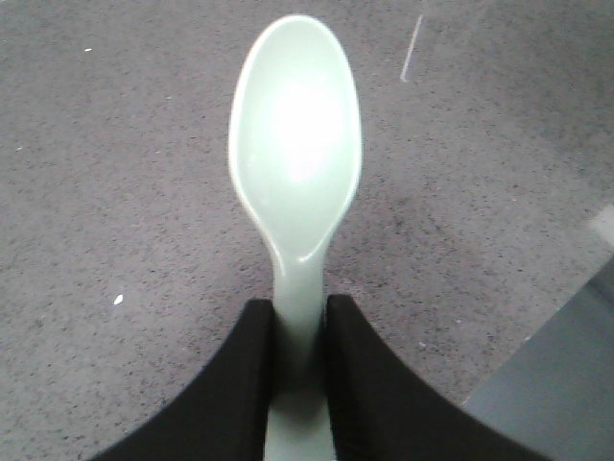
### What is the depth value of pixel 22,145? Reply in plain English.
In this image, the depth of pixel 22,145 is roughly 49.7 cm.

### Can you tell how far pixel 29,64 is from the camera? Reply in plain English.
From the lens, pixel 29,64 is about 54.8 cm away.

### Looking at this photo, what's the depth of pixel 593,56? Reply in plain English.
The estimated depth of pixel 593,56 from the camera is 55.3 cm.

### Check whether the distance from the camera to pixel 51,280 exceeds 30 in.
No

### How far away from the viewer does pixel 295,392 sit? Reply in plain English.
In this image, the depth of pixel 295,392 is roughly 11.3 cm.

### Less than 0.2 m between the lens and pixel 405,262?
No

